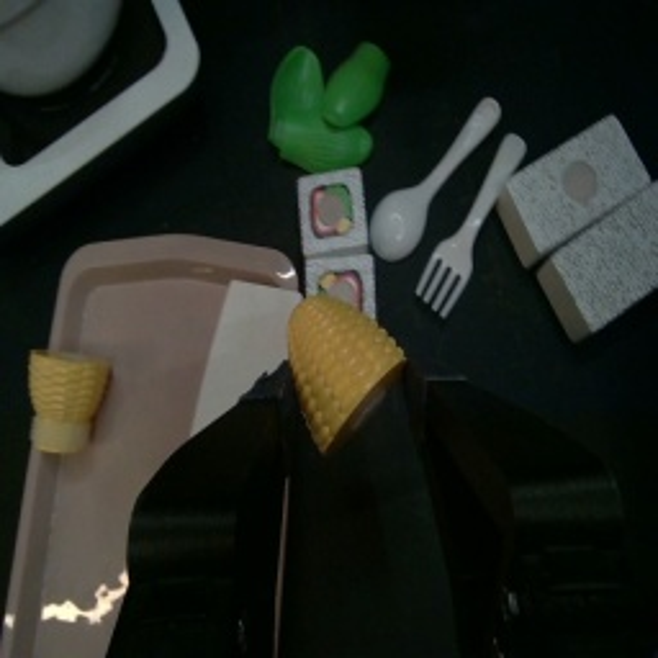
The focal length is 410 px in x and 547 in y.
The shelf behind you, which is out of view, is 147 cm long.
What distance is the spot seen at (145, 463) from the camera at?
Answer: Roughly 22.5 centimetres
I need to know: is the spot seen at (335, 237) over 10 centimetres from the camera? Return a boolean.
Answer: True
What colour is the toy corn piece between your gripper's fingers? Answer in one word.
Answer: Yellow
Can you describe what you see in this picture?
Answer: Your gripper is over a dark surface with a piece of toy corn between its fingers, and around it are a tray with another corn piece, green toy pieces, a spoon, a fork and some speckled blocks.
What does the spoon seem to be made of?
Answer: The spoon seems to be made of plastic.
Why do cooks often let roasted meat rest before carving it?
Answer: Resting helps the meat keep more of its juices when it is cut.
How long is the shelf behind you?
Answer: 147 cm
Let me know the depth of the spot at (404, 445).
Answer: Roughly 21.1 centimetres
